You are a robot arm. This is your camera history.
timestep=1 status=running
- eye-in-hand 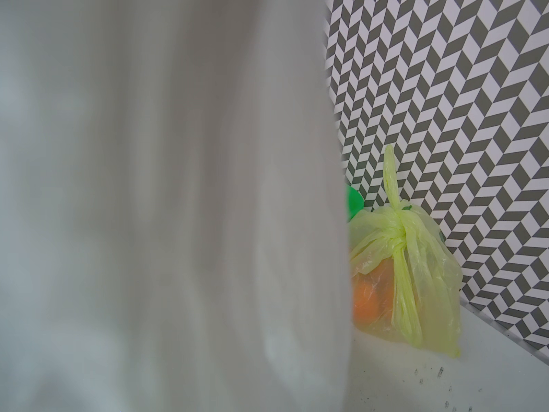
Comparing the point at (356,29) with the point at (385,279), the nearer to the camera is the point at (385,279).
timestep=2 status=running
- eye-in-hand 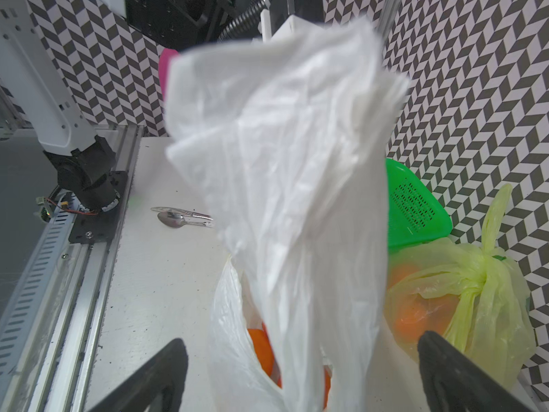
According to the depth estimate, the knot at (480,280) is 0.315 m from the camera.
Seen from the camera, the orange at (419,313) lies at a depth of 0.364 m.
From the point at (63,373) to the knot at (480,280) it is 0.619 m.
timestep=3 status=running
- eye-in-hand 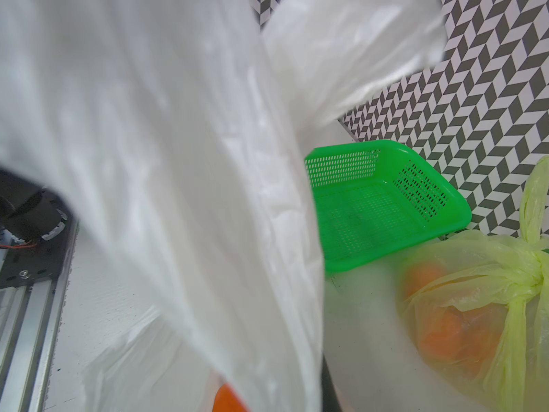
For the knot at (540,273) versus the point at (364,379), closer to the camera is the knot at (540,273).
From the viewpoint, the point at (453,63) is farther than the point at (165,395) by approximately 0.153 m.
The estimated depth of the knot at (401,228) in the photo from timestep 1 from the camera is 0.348 m.
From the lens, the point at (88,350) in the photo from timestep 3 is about 0.326 m away.
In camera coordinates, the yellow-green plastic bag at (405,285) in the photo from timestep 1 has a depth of 0.326 m.
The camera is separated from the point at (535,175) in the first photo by 0.308 m.
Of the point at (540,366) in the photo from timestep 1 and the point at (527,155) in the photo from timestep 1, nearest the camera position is the point at (527,155) in the photo from timestep 1.
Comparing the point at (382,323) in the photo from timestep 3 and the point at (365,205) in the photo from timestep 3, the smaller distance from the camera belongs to the point at (382,323) in the photo from timestep 3.
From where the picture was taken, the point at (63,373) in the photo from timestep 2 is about 0.341 m away.
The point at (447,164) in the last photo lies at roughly 0.485 m from the camera.
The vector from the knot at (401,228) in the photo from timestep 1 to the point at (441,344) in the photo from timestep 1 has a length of 0.191 m.
